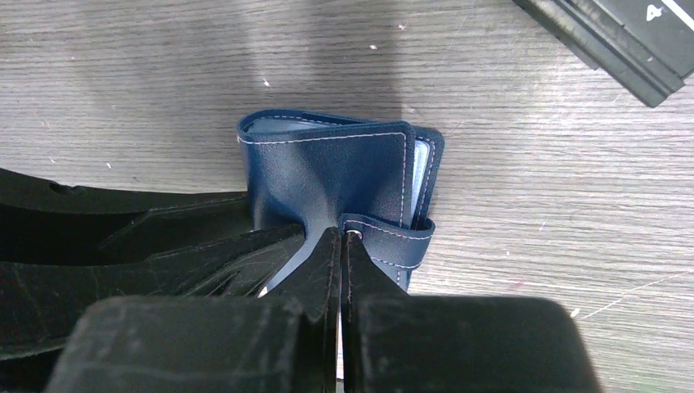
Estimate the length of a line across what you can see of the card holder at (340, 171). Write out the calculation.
True size ≈ 7.4 cm
Opposite edges: (249, 198), (431, 199)
Size in pixels = √((431 − 249)² + (199 − 198)²) = 182 px
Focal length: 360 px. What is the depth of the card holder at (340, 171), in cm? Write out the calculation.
Depth = focal length × true size / size in pixels = 360 × 7.4 / 182 = 14.6 cm
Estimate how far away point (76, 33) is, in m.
0.128
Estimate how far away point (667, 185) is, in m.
0.126
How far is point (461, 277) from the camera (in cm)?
17.0
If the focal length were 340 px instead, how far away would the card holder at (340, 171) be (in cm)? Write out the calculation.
Depth = focal length × true size / size in pixels = 340 × 7.4 / 182 = 13.8 cm
